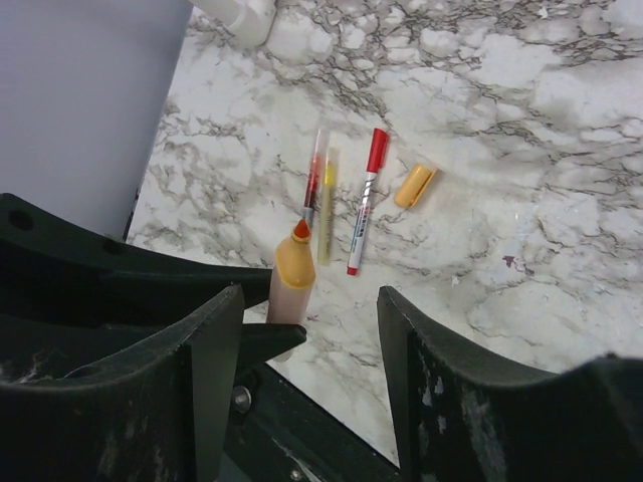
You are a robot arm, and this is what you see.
### From where the camera stands, is the white marbled counter at (x=522, y=121) or the surface at (x=134, y=383) closer?
The surface at (x=134, y=383).

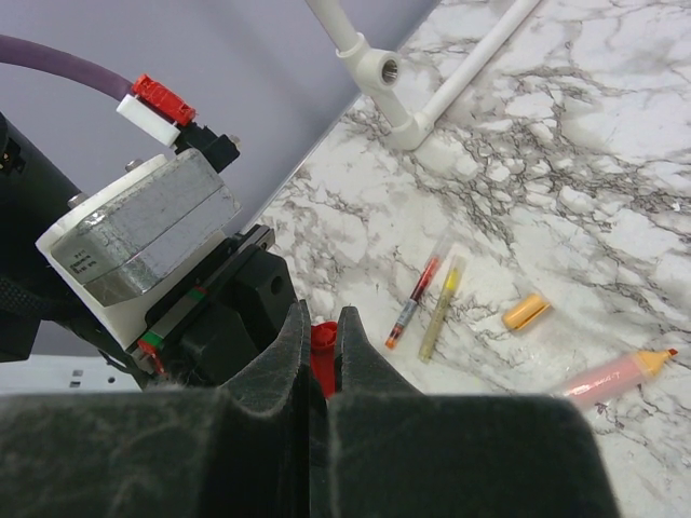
### From where the camera stands, is the surface at (x=45, y=311) or the yellow pen at (x=442, y=302) closer?
The surface at (x=45, y=311).

